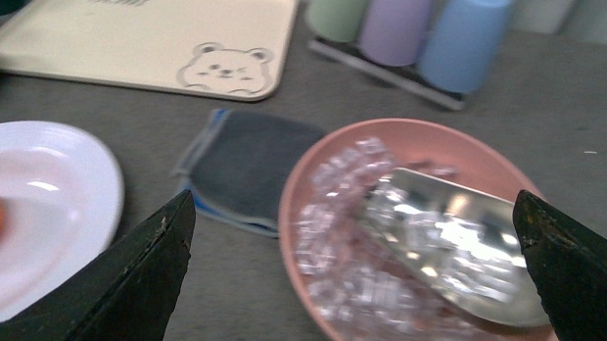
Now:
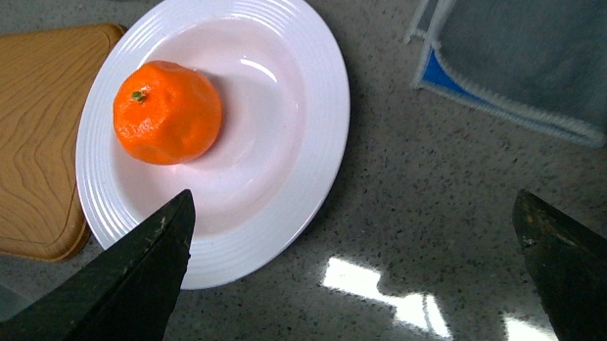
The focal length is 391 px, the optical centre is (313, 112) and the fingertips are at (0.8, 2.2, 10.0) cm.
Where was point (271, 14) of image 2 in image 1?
[67, 148]
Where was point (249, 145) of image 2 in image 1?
[22, 252]
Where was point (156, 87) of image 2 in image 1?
out of view
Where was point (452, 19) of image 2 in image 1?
[203, 162]
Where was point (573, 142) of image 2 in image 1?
[268, 236]
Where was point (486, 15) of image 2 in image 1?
[223, 161]
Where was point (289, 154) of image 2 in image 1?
[57, 256]
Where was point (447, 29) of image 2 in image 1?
[199, 168]
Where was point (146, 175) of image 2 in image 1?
out of view
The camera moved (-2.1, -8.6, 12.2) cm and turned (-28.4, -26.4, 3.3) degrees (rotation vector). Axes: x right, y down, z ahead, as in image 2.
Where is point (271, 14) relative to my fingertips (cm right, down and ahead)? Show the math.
Match in image 1: (67, 148)
Lens distortion: small
Corrected for the turn = (67, 148) rotated by (28.4, 26.4, -3.3) degrees = (264, -40)
Shift in y = -40 - 14 = -54 px
Pixels from centre = -40 - 112 = -152 px
Depth = (focal length * move down - pixels from centre * move ahead) / shift = (391 * (-8.6) - (-152) * 12.2) / (-54) = (-3362.6 - (-1854.4)) / (-54) = -1508.2 / (-54) = 27.9 cm
Right of the camera = (x - centre x) * depth / focal length = (271 - 313) * 27.9 / 391 = -3.0 cm
Down from the camera = (y - centre y) * depth / focal length = (14 - 112) * 27.9 / 391 = -7.0 cm
From the fingertips = (right, down, depth) - fingertips = (-3.0, -7.0, 27.9) - (0.8, 2.2, 10.0) = (-3.8, -9.2, 17.9) cm
Would the fingertips close on that exact spot? no
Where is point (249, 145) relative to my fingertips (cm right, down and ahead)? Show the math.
Match in image 1: (22, 252)
Lens distortion: small
Corrected for the turn = (22, 252) rotated by (28.4, 26.4, -3.3) degrees = (252, 51)
Shift in y = 51 - 145 = -94 px
Pixels from centre = 51 - 112 = -61 px
Depth = (focal length * move down - pixels from centre * move ahead) / shift = (391 * (-8.6) - (-61) * 12.2) / (-94) = (-3362.6 - (-744.2)) / (-94) = -2618.4 / (-94) = 27.9 cm
Right of the camera = (x - centre x) * depth / focal length = (249 - 313) * 27.9 / 391 = -4.6 cm
Down from the camera = (y - centre y) * depth / focal length = (145 - 112) * 27.9 / 391 = 2.4 cm
From the fingertips = (right, down, depth) - fingertips = (-4.6, 2.4, 27.9) - (0.8, 2.2, 10.0) = (-5.4, 0.2, 17.9) cm
Would the fingertips close on that exact spot? no
